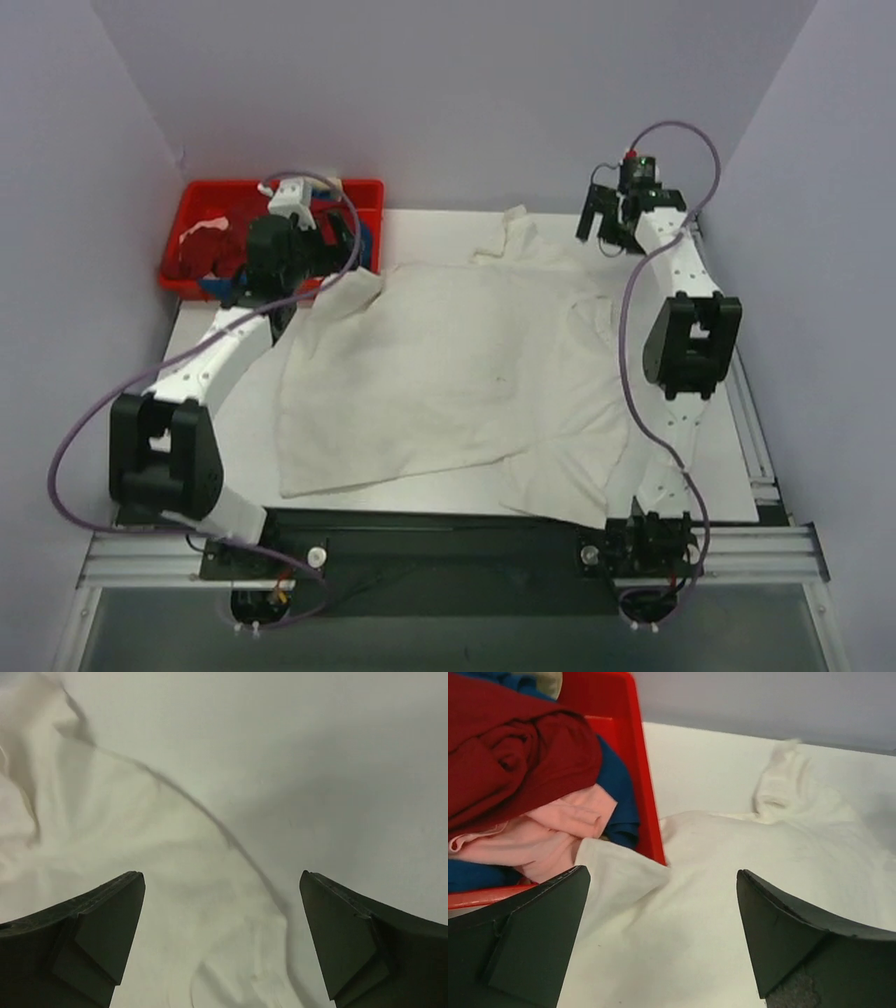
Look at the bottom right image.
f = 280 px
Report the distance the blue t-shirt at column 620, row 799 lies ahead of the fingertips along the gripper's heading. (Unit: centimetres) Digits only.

16.0

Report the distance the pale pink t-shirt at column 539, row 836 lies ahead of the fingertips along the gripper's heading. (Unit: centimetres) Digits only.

8.4

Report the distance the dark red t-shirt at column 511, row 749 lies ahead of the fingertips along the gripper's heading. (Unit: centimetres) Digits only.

13.7

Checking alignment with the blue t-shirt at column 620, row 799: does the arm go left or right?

left

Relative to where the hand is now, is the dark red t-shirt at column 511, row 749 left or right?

left

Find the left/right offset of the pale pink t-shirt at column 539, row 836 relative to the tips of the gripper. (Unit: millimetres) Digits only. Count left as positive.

+119

